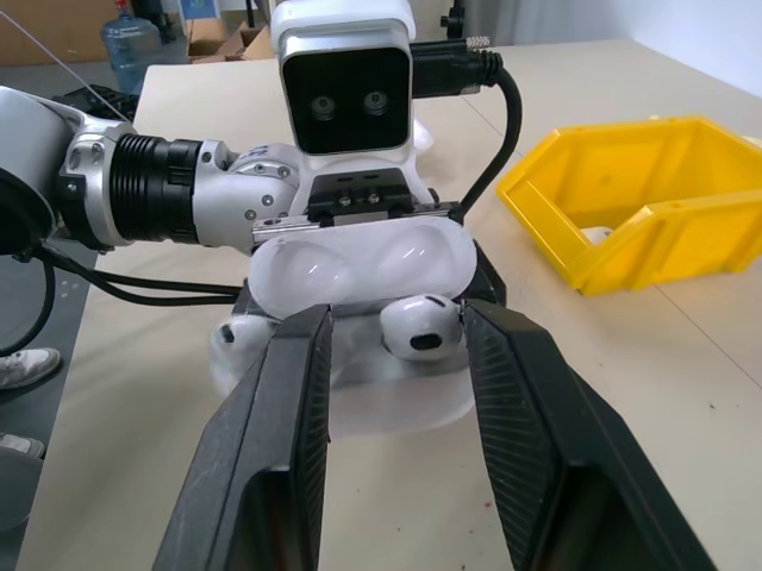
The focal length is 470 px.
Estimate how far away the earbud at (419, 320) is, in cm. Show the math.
Real size ≈ 1.7 cm
Edge pixels: (417, 295), (424, 361)
Size in pixels = √((424 − 417)² + (361 − 295)²) = 66 px
Depth = focal length × real size ÷ size in pixels = 470 × 1.7 ÷ 66 = 12.1 cm
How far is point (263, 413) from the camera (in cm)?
6.4
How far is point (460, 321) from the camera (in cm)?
11.4
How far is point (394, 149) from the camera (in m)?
0.17
